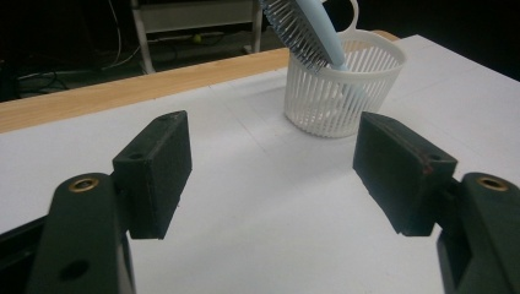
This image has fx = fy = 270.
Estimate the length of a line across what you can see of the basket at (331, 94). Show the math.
Actual span ≈ 15.6 cm
Edge pixels: (292, 122), (382, 38)
Span in the image = √((382 - 292)² + (122 - 38)²) = 123 px
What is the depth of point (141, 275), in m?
0.199
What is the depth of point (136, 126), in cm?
31.5
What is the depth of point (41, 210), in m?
0.228
